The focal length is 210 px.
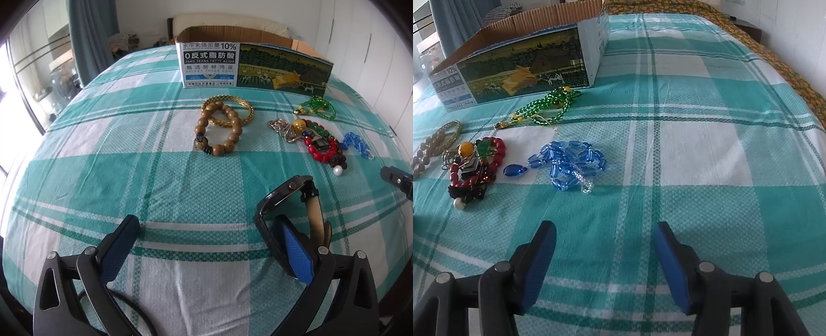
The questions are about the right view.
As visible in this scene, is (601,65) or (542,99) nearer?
(542,99)

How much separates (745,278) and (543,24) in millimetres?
472

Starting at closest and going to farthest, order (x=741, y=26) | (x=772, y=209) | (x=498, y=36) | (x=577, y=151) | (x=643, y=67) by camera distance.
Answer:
(x=772, y=209) → (x=577, y=151) → (x=643, y=67) → (x=498, y=36) → (x=741, y=26)

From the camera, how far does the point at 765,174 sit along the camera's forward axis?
0.146 meters

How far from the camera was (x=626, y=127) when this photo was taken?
0.194m

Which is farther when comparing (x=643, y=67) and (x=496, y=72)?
(x=643, y=67)

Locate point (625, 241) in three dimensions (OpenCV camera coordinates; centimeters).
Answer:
(0.4, 4.5, 12.7)

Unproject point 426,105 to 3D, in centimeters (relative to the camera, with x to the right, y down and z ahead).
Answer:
(-45.3, -15.0, 33.2)

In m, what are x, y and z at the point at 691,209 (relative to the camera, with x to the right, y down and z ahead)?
(0.049, 0.028, 0.136)

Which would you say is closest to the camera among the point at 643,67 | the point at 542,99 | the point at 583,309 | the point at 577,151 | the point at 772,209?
the point at 583,309

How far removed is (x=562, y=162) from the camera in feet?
0.533

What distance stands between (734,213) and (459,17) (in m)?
2.115

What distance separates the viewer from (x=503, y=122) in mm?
216

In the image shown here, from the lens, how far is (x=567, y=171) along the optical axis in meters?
0.160

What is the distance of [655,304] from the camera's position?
10.0cm

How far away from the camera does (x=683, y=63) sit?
0.279 m

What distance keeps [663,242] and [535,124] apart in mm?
180

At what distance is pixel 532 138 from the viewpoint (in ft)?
0.654

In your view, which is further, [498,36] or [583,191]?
[498,36]

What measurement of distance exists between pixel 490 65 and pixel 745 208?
0.314 meters

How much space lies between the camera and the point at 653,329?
90 mm

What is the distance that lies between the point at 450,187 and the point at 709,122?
0.804ft

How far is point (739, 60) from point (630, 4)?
1.903 metres
